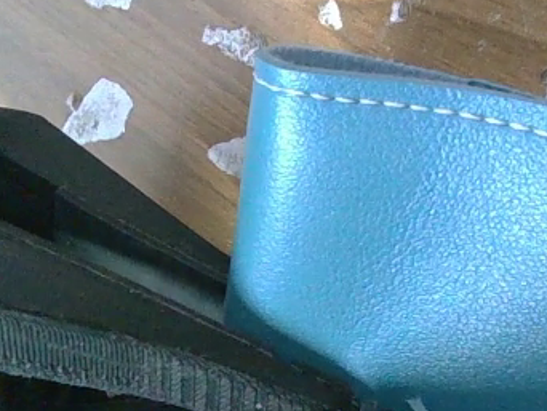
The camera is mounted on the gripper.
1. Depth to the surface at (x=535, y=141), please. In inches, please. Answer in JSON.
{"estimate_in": 2.7}
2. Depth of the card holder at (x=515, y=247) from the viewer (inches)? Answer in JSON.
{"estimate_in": 2.9}
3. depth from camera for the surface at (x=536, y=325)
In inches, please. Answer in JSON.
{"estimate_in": 3.0}
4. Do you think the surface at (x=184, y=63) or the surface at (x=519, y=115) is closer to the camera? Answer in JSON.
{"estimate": "surface at (x=519, y=115)"}
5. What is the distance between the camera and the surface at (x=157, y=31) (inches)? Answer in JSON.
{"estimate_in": 5.9}
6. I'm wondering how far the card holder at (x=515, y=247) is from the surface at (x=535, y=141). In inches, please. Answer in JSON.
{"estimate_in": 0.5}
